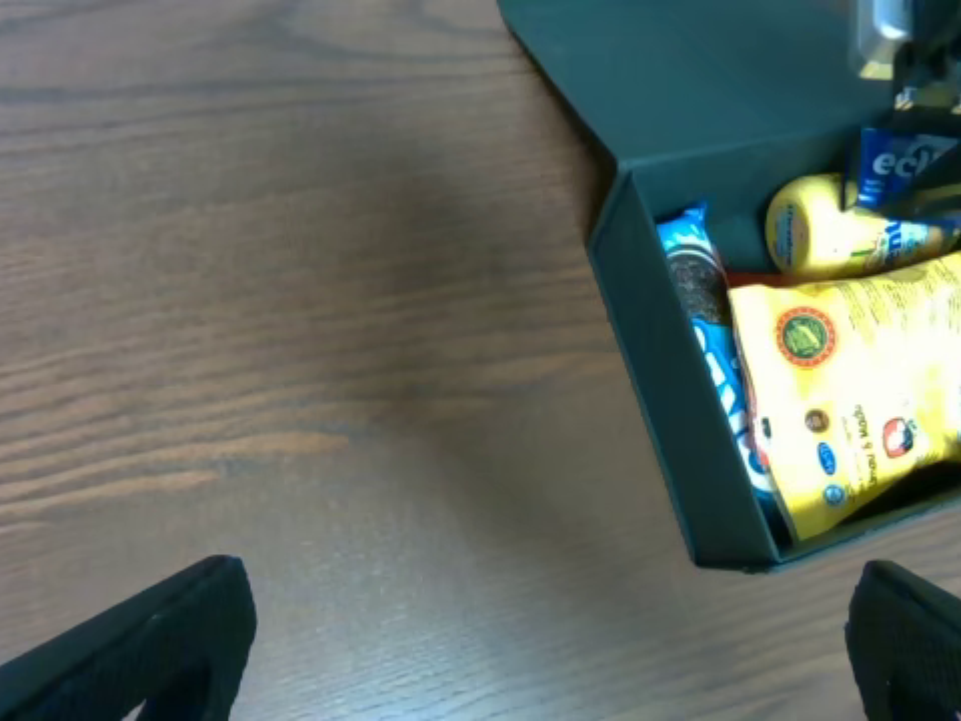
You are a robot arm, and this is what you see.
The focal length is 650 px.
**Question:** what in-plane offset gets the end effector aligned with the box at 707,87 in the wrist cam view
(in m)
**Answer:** 0.085 to the right, 0.052 up

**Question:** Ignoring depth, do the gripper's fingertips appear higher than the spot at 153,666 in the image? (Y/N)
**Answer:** Y

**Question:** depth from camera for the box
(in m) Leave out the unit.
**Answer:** 0.341

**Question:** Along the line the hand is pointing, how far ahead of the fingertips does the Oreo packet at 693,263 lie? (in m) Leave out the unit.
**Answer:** 0.238

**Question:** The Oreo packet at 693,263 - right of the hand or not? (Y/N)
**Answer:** Y

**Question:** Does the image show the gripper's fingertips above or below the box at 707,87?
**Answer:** below

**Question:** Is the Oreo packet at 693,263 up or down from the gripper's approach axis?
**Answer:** down

